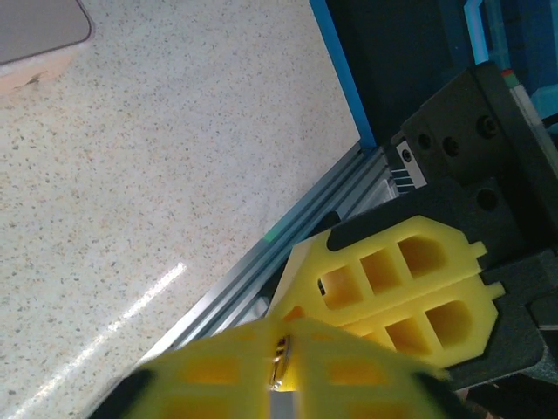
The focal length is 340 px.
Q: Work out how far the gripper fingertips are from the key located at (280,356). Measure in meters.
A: 0.006 meters.
